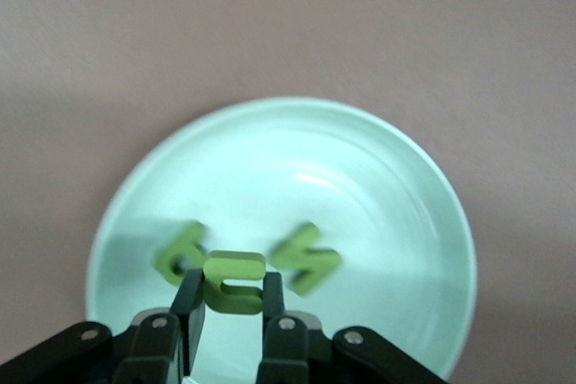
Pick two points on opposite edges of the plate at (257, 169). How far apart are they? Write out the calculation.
Actual span ~ 18.5 cm
Opposite edges: (111, 202), (474, 250)
Span in the image = sqrt((474 - 111)**2 + (250 - 202)**2) = 366 px
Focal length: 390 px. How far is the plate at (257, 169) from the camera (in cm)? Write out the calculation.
Distance = focal length * actual span / span in the image = 390 * 18.5 / 366 = 19.7 cm
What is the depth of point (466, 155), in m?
0.228
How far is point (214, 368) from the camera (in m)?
0.214
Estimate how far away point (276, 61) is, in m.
0.210
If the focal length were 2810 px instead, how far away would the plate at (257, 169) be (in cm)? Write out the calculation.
Distance = focal length * actual span / span in the image = 2810 * 18.5 / 366 = 142.0 cm
